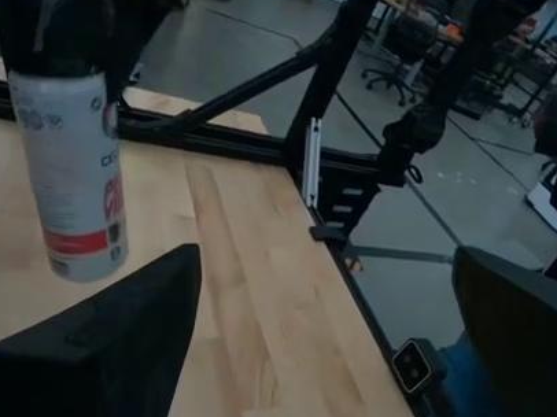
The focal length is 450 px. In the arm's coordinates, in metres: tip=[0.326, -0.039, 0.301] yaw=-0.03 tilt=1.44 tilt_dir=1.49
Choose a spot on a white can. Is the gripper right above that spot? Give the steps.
White can: at (66, 114)
Going straight down, the gripper lands: below the image
Gap right in the image: about -0.127 m
Gap up in the image: about 0.152 m
Image right, in the arm's axes = (cos(yaw), sin(yaw)) = (cos(-0.03), sin(-0.03)) = (1.000, -0.030)
Image up, in the arm's axes = (-sin(yaw), cos(yaw)) = (0.030, 1.000)
Move = gap right * image right + gap up * image up = -0.127 * (1.000, -0.030) + 0.152 * (0.030, 1.000) = (-0.122, 0.156) m
Goal = tip + move = (0.326, -0.039) + (-0.122, 0.156) = (0.204, 0.117) m
Distance to move = sqrt((-0.122)^2 + 0.156^2) = 0.198 m
Lined up (within 0.02 m)? 0.198 >= 0.02, so no
